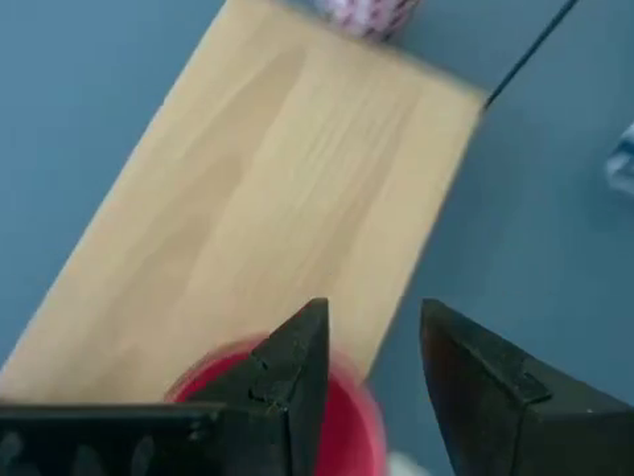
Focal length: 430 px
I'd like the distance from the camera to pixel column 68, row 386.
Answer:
Maybe 257 mm.
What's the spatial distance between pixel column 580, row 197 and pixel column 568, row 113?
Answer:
About 73 mm.
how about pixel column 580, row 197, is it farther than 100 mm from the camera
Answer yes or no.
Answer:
yes
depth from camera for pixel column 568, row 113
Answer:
344 mm from the camera.
